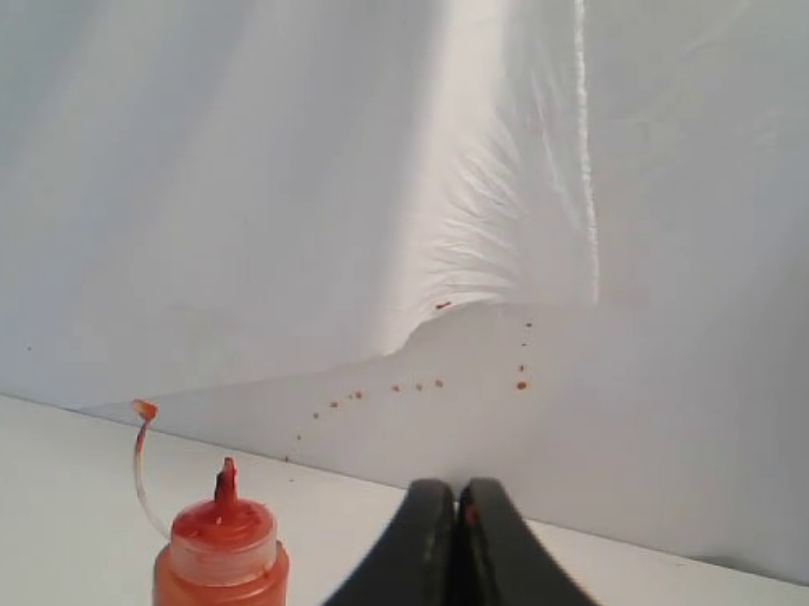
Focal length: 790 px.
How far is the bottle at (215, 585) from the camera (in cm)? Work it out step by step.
Actual size ≈ 6.8 cm
Endpoints: (153, 583), (284, 588)
Size in the image = √((284 − 153)² + (588 − 583)²) = 131 px
Depth = focal length × actual size ÷ size in the image = 790 × 6.8 ÷ 131 = 41.0 cm
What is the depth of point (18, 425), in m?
0.852
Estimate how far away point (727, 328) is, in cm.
73.2
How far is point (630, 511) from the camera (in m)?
0.813
